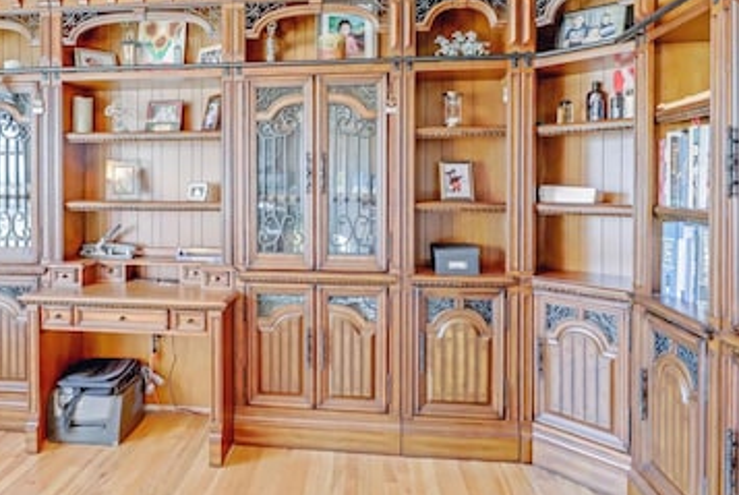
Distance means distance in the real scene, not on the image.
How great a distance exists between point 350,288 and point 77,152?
190 centimetres

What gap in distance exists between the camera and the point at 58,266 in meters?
3.15

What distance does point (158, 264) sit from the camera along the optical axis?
3.34 meters

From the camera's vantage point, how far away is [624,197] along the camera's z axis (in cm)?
311

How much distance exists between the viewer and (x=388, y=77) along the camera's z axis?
9.92 ft

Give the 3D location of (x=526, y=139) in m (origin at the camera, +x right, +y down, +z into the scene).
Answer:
(0.80, -0.58, 3.04)

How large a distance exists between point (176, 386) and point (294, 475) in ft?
3.54

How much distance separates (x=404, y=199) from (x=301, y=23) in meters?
1.23

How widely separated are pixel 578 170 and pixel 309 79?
1556mm

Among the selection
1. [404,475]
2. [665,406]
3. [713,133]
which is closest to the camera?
[713,133]

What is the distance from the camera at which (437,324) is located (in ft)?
10.4

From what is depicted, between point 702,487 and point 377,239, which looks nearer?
point 702,487

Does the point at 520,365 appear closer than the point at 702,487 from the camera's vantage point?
No

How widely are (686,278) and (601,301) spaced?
47 cm

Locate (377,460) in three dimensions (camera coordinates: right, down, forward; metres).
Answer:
(0.02, 1.10, 3.16)

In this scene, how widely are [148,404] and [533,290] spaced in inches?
94.7

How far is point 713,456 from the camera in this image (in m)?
2.19

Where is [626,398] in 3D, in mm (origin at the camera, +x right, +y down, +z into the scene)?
(1164, 678, 2902)

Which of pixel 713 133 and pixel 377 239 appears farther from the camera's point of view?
pixel 377 239

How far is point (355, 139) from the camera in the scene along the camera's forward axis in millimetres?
3101

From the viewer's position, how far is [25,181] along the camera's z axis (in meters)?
3.15

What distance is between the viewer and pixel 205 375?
11.7 feet

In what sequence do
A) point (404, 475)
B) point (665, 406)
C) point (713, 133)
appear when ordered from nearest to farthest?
point (713, 133)
point (665, 406)
point (404, 475)
